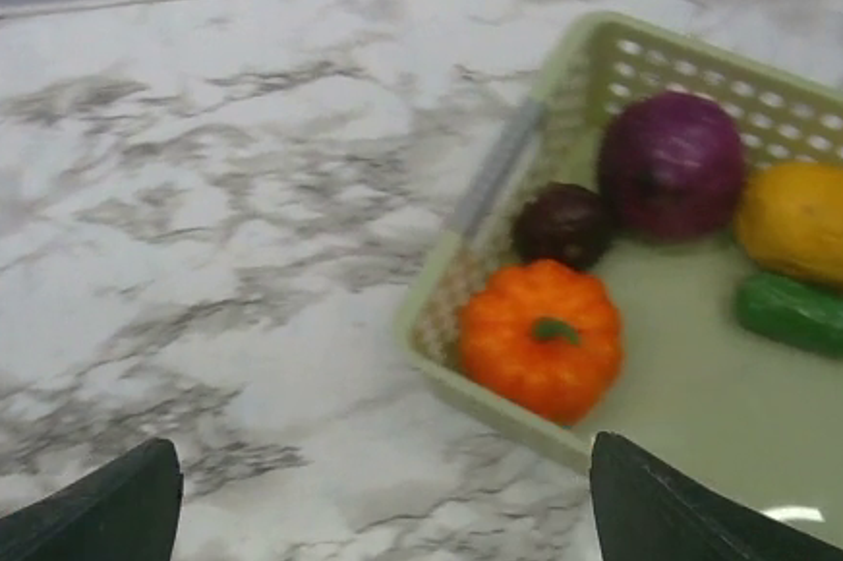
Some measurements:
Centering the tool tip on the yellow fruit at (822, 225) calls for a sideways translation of 20 cm right.
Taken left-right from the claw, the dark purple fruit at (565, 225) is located 8 cm right.
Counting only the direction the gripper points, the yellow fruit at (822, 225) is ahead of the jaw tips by 19 cm.
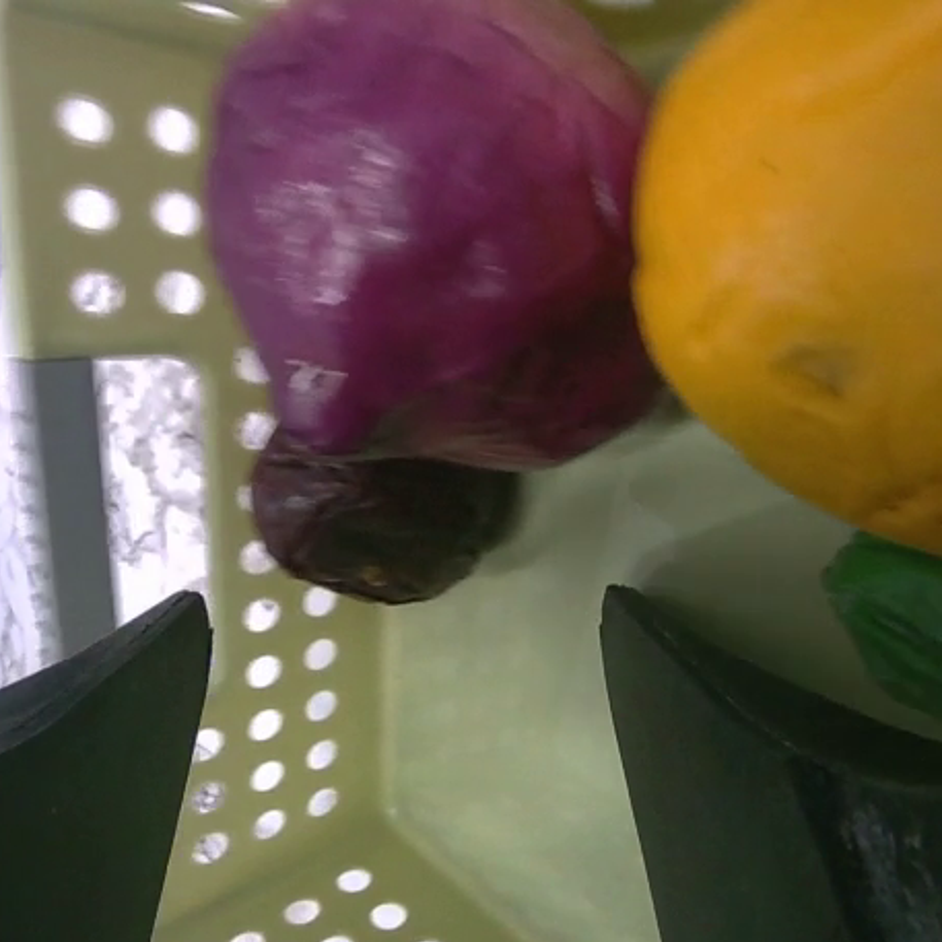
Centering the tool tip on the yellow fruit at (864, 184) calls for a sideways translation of 4 cm right.
